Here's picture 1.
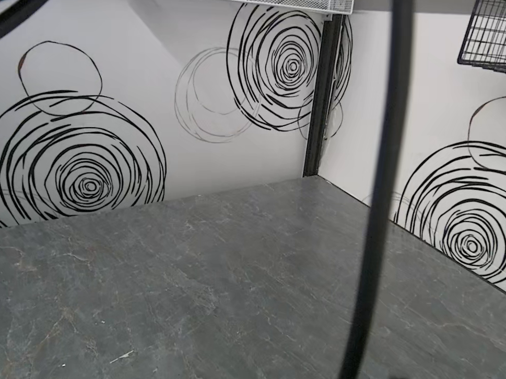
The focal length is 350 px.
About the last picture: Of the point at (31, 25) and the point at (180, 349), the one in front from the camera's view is the point at (180, 349).
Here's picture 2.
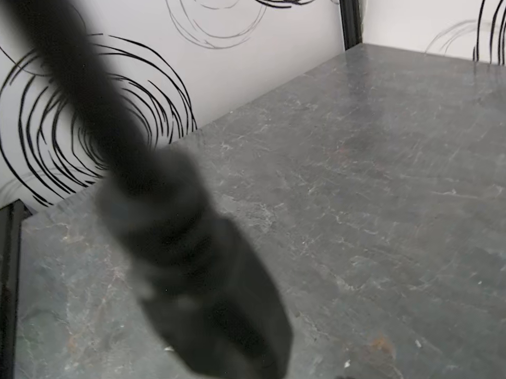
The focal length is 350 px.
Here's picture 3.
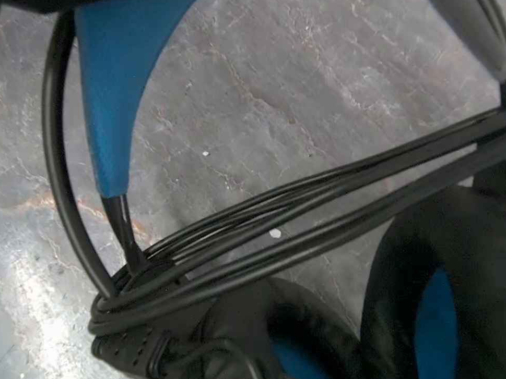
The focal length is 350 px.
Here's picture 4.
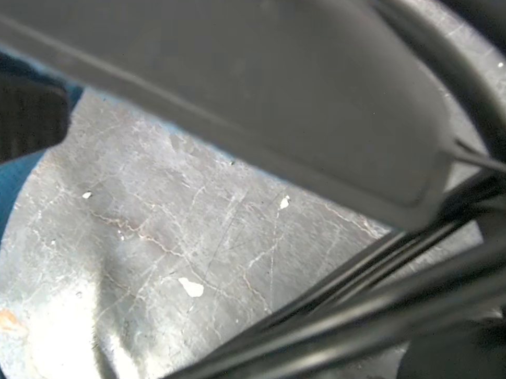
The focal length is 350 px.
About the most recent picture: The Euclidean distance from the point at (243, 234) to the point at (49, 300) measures 9cm.
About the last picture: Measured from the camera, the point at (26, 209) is 17cm away.
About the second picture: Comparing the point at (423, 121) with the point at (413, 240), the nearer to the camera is the point at (413, 240).
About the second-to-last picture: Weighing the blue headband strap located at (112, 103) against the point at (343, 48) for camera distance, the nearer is the blue headband strap located at (112, 103).
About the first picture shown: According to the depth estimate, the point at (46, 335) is 41cm from the camera.
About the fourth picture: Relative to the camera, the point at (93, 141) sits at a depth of 17cm.
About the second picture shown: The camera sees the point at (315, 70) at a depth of 69cm.
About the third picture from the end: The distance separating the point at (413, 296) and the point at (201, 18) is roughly 56cm.
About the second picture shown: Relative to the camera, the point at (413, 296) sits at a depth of 27cm.
